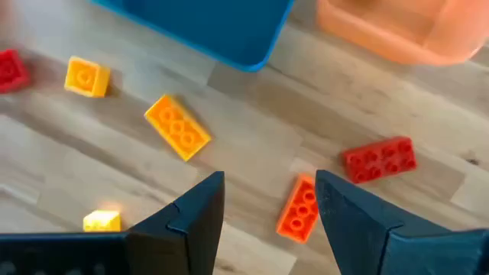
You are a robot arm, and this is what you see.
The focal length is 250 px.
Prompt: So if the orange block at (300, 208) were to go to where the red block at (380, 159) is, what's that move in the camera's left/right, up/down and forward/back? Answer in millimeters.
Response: Right 77 millimetres, up 51 millimetres, back 11 millimetres.

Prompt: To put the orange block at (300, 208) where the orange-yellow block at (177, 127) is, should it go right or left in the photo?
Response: Left.

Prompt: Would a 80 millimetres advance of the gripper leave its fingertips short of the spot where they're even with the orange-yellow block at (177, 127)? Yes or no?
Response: Yes.

